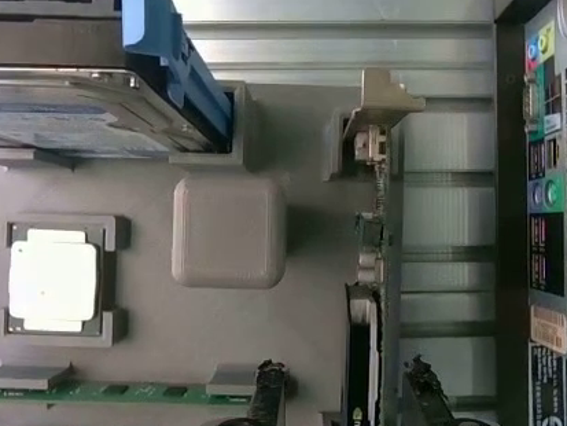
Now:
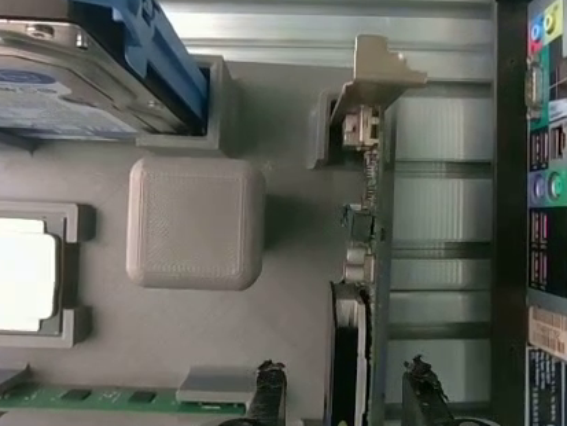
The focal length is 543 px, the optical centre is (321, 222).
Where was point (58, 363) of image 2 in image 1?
[98, 361]
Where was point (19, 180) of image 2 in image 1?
[62, 195]
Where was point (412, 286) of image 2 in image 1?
[421, 288]
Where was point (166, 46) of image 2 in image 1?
[199, 78]
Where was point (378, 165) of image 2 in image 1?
[386, 178]
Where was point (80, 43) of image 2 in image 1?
[132, 84]
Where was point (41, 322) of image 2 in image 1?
[84, 323]
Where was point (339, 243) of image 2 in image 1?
[353, 248]
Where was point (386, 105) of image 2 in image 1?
[392, 124]
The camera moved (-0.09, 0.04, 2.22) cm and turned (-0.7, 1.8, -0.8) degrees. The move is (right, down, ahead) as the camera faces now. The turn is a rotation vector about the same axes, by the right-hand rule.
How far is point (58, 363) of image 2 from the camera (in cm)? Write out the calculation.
Same point in image 1: (98, 361)
Lens distortion: small
With the camera's turn undone = (98, 361) rotated by (0.7, -1.8, 0.8) degrees = (77, 353)
Disparity in x = 77 - 58 = 19 px
Pixels from centre = 77 - 321 = -244 px
Depth = (focal length * move right - pixels from centre * move ahead) / disparity = (543 * (-0.09) - (-244) * 2.22) / 19 = (-48.87 - (-541.68)) / 19 = 492.81 / 19 = 25.9 cm
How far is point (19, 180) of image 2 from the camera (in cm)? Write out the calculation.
Same point in image 1: (62, 195)
Lens distortion: small
With the camera's turn undone = (62, 195) rotated by (0.7, -1.8, 0.8) degrees = (41, 184)
Disparity in x = 41 - 19 = 22 px
Pixels from centre = 41 - 321 = -280 px
Depth = (focal length * move right - pixels from centre * move ahead) / disparity = (543 * (-0.09) - (-280) * 2.22) / 22 = (-48.87 - (-621.6)) / 22 = 572.73 / 22 = 26.0 cm
